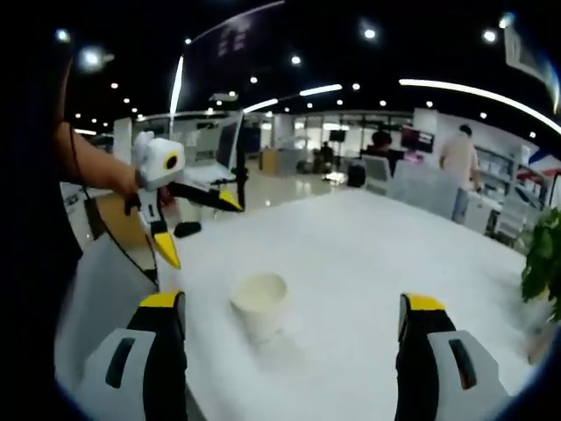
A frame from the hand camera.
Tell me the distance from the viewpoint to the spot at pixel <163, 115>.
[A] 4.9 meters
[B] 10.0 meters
A
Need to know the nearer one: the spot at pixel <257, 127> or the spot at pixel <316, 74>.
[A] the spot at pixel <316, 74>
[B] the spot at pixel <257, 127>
A
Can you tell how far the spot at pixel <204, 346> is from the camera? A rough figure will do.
0.2 meters.
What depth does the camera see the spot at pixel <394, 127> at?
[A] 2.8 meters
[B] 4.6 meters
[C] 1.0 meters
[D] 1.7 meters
B
